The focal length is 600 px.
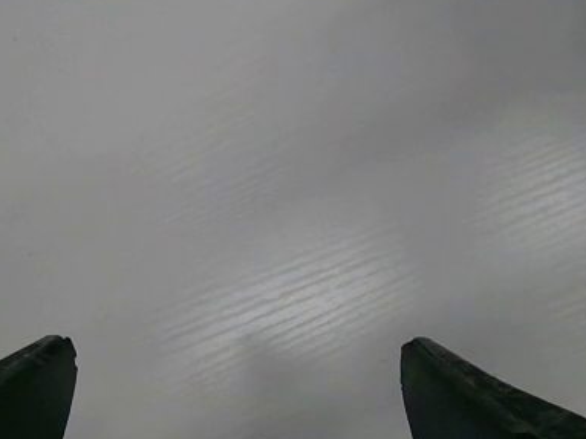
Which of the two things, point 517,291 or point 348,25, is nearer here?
point 517,291

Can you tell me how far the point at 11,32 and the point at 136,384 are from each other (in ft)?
0.573

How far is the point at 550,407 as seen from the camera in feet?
0.315

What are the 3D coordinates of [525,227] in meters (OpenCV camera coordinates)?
(0.088, 0.003, 0.234)

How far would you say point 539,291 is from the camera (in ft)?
0.752

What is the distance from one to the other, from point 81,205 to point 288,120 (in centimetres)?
9.8

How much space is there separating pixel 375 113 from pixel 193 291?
0.104 meters

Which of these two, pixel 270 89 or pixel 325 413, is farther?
pixel 270 89

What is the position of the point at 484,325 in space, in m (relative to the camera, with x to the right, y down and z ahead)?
(0.073, 0.040, 0.230)

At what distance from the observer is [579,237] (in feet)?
0.757

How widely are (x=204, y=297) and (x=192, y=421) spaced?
0.169 feet

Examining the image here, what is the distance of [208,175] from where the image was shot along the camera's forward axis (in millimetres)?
256

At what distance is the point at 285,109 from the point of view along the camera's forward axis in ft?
0.840

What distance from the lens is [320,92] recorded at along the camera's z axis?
0.837 ft

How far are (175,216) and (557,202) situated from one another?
15.2 cm

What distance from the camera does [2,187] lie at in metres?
0.269

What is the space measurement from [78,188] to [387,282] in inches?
5.52

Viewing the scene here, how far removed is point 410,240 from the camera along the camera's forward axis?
0.239 m

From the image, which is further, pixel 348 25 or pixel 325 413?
pixel 348 25

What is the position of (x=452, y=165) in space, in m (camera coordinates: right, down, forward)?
(0.062, -0.020, 0.242)

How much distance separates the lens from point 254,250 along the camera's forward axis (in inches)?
9.73
